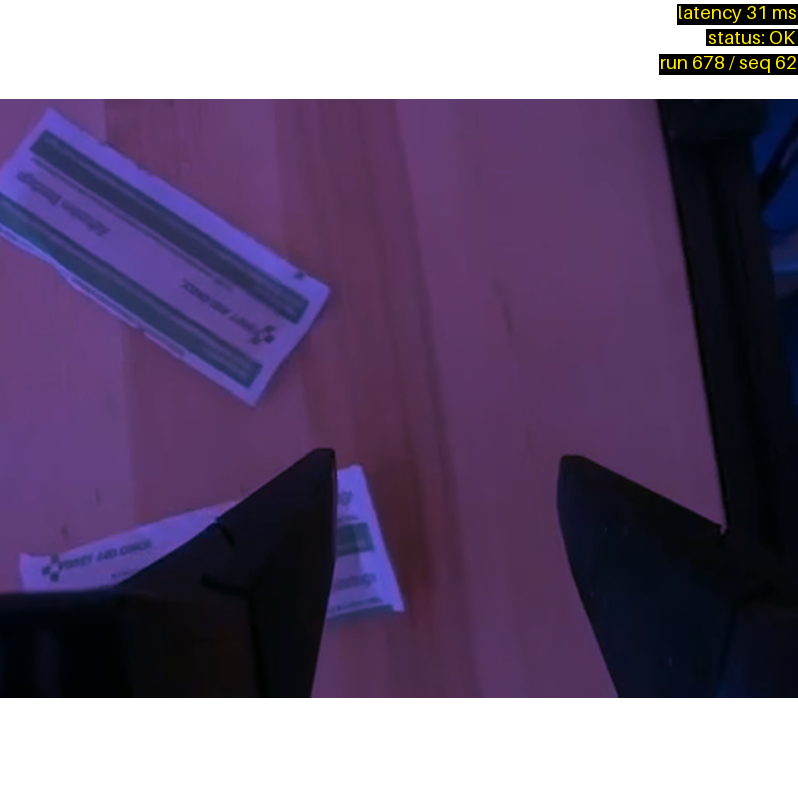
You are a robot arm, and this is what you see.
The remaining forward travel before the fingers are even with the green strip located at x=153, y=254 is 5.2 centimeters.
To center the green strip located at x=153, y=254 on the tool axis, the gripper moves 7.2 centimeters to the left and 3.3 centimeters up.
